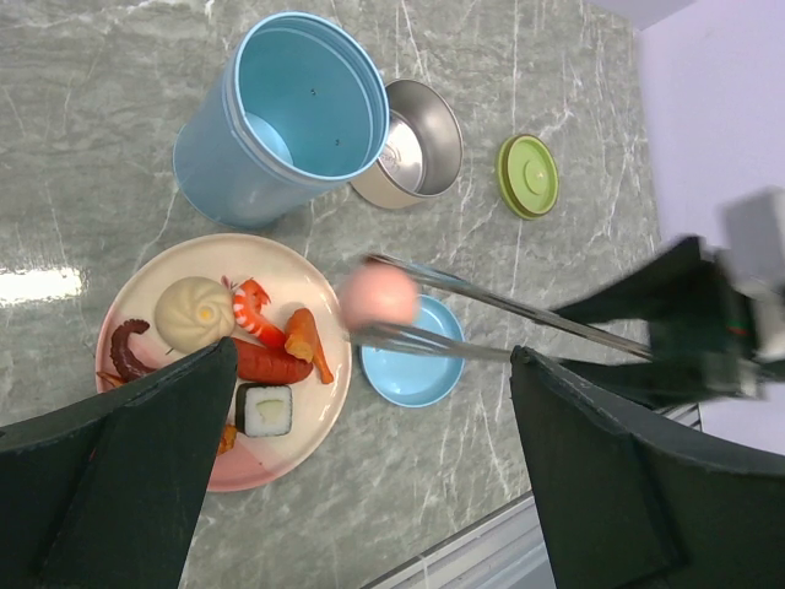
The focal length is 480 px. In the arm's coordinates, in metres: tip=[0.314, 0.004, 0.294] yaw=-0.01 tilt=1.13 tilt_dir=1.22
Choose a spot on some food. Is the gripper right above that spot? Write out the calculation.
Food: at (194, 315)
Going straight down, the gripper lands at: (176, 358)
Offset right in the picture ≈ 0.002 m
Offset up in the picture ≈ 0.031 m
Picture right, in the arm's axes = (cos(yaw), sin(yaw)) = (cos(-0.01), sin(-0.01)) = (1.000, -0.010)
Picture up, in the arm's axes = (-sin(yaw), cos(yaw)) = (0.010, 1.000)
Move = offset right · picture right + offset up · picture up = 0.002 · (1.000, -0.010) + 0.031 · (0.010, 1.000) = (0.002, 0.031) m
New position = tip + move = (0.314, 0.004) + (0.002, 0.031) = (0.316, 0.035) m
Distance to move = √(0.002² + 0.031²) = 0.031 m
Lined up (within 0.02 m)? 0.031 ≥ 0.02, so no
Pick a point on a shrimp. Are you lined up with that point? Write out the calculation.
Shrimp: at (249, 295)
Going straight down, the gripper lands at: (176, 358)
Offset right in the picture ≈ 0.044 m
Offset up in the picture ≈ 0.051 m
Picture right, in the arm's axes = (cos(yaw), sin(yaw)) = (cos(-0.01), sin(-0.01)) = (1.000, -0.010)
Picture up, in the arm's axes = (-sin(yaw), cos(yaw)) = (0.010, 1.000)
Move = offset right · picture right + offset up · picture up = 0.044 · (1.000, -0.010) + 0.051 · (0.010, 1.000) = (0.045, 0.051) m
New position = tip + move = (0.314, 0.004) + (0.045, 0.051) = (0.359, 0.055) m
Distance to move = √(0.045² + 0.051²) = 0.068 m
Lined up (within 0.02 m)? 0.068 ≥ 0.02, so no
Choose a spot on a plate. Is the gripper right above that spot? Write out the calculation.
Plate: at (236, 257)
Going straight down, the gripper lands at: (176, 358)
Offset right in the picture ≈ 0.039 m
Offset up in the picture ≈ 0.086 m
Picture right, in the arm's axes = (cos(yaw), sin(yaw)) = (cos(-0.01), sin(-0.01)) = (1.000, -0.010)
Picture up, in the arm's axes = (-sin(yaw), cos(yaw)) = (0.010, 1.000)
Move = offset right · picture right + offset up · picture up = 0.039 · (1.000, -0.010) + 0.086 · (0.010, 1.000) = (0.040, 0.086) m
New position = tip + move = (0.314, 0.004) + (0.040, 0.086) = (0.354, 0.090) m
Distance to move = √(0.040² + 0.086²) = 0.095 m
Lined up (within 0.02 m)? 0.095 ≥ 0.02, so no
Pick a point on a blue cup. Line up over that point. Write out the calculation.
Blue cup: at (292, 122)
Going straight down, the gripper lands at: (176, 358)
Offset right in the picture ≈ 0.068 m
Offset up in the picture ≈ 0.202 m
Picture right, in the arm's axes = (cos(yaw), sin(yaw)) = (cos(-0.01), sin(-0.01)) = (1.000, -0.010)
Picture up, in the arm's axes = (-sin(yaw), cos(yaw)) = (0.010, 1.000)
Move = offset right · picture right + offset up · picture up = 0.068 · (1.000, -0.010) + 0.202 · (0.010, 1.000) = (0.070, 0.201) m
New position = tip + move = (0.314, 0.004) + (0.070, 0.201) = (0.384, 0.205) m
Distance to move = √(0.070² + 0.201²) = 0.213 m
Lined up already (within 0.02 m)? 0.213 ≥ 0.02, so no
